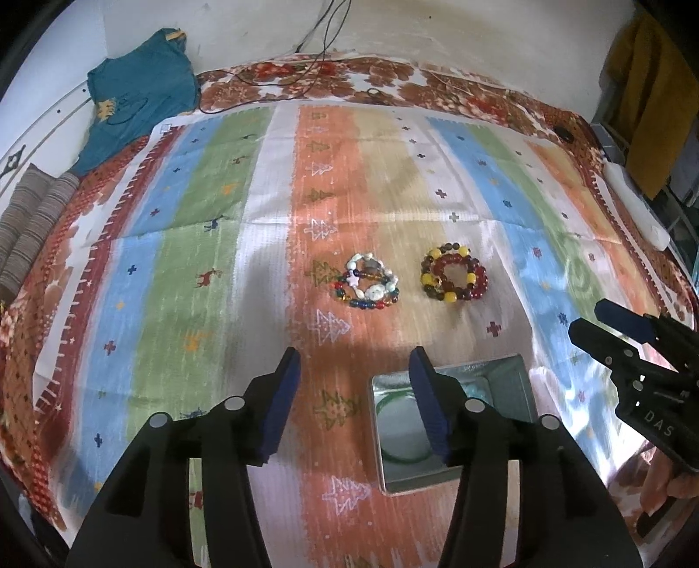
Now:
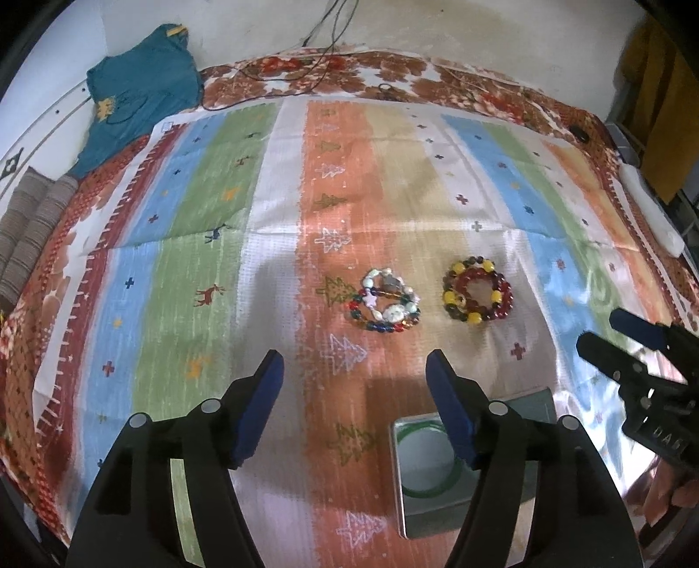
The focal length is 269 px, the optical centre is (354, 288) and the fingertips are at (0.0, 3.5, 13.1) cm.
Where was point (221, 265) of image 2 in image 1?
[219, 251]
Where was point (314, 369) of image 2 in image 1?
[302, 340]
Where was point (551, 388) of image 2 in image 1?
[525, 360]
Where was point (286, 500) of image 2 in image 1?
[275, 465]
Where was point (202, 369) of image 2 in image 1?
[200, 343]
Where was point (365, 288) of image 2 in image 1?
[349, 270]
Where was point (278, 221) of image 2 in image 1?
[271, 213]
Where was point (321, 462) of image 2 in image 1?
[308, 427]
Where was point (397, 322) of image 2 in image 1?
[378, 300]
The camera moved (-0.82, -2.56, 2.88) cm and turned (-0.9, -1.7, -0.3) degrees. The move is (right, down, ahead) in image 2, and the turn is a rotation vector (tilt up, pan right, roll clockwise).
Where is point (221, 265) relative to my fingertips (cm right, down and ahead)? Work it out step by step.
In image 1: (219, 251)
Lens distortion: too large to triangulate
Depth: about 27.7 cm
Right of the camera: about -15.0 cm
Down from the camera: about -2.6 cm
From the fingertips = (right, down, depth) - fingertips = (-15.0, -2.6, 27.7) - (0.0, 3.5, 13.1) = (-15.0, -6.1, 14.6) cm
Between the fingers? no
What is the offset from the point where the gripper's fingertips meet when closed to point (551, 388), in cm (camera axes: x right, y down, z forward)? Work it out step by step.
In image 1: (525, 360)
Lens distortion: too large to triangulate
Depth: about 21.7 cm
Right of the camera: about 21.2 cm
Down from the camera: about 10.8 cm
From the fingertips = (right, down, depth) - fingertips = (21.2, 10.8, 21.7) - (0.0, 3.5, 13.1) = (21.2, 7.3, 8.6) cm
Between the fingers? no
